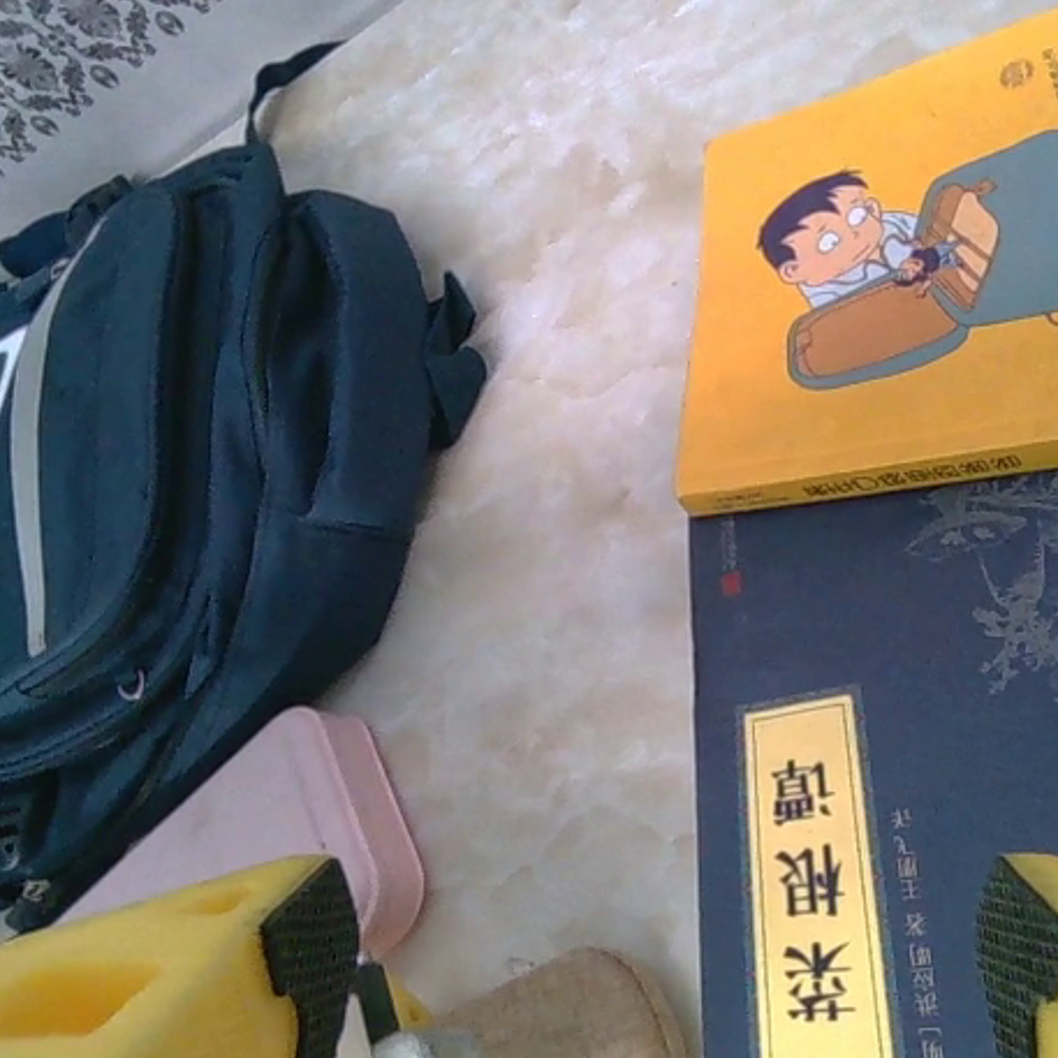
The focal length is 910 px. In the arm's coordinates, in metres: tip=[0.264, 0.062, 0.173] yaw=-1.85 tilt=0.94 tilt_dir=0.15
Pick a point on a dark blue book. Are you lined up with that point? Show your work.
Dark blue book: pixel (964, 732)
Going straight down, the gripper lands at: (957, 904)
Error right in the image ≈ 0.005 m
Error up in the image ≈ 0.039 m
Image right, in the arm's axes = (cos(yaw), sin(yaw)) = (cos(-1.85), sin(-1.85)) = (-0.276, -0.961)
Image up, in the arm's axes = (-sin(yaw), cos(yaw)) = (0.961, -0.276)
Move = error right × image right + error up × image up = 0.005 × (-0.276, -0.961) + 0.039 × (0.961, -0.276) = (0.036, -0.016) m
Target = tip + move = (0.264, 0.062) + (0.036, -0.016) = (0.300, 0.046) m
Length of the move = √(0.036² + (-0.016)²) = 0.039 m
Lined up (within 0.02 m)? 0.039 ≥ 0.02, so no
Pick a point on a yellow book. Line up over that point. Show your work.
Yellow book: pixel (1056, 248)
Going straight down, the gripper lands at: (957, 904)
Error right in the image ≈ 0.045 m
Error up in the image ≈ 0.167 m
Image right, in the arm's axes = (cos(yaw), sin(yaw)) = (cos(-1.85), sin(-1.85)) = (-0.276, -0.961)
Image up, in the arm's axes = (-sin(yaw), cos(yaw)) = (0.961, -0.276)
Move = error right × image right + error up × image up = 0.045 × (-0.276, -0.961) + 0.167 × (0.961, -0.276) = (0.148, -0.089) m
Target = tip + move = (0.264, 0.062) + (0.148, -0.089) = (0.412, -0.027) m
Length of the move = √(0.148² + (-0.089)²) = 0.173 m
Lined up before moving (within 0.02 m)? 0.173 ≥ 0.02, so no
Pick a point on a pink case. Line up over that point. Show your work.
Pink case: pixel (272, 829)
Going straight down, the gripper lands at: (957, 904)
Error right in the image ≈ -0.224 m
Error up in the image ≈ 0.024 m
Image right, in the arm's axes = (cos(yaw), sin(yaw)) = (cos(-1.85), sin(-1.85)) = (-0.276, -0.961)
Image up, in the arm's axes = (-sin(yaw), cos(yaw)) = (0.961, -0.276)
Move = error right × image right + error up × image up = -0.224 × (-0.276, -0.961) + 0.024 × (0.961, -0.276) = (0.085, 0.209) m
Target = tip + move = (0.264, 0.062) + (0.085, 0.209) = (0.349, 0.271) m
Length of the move = √(0.085² + 0.209²) = 0.226 m
Lined up before moving (within 0.02 m)? 0.226 ≥ 0.02, so no
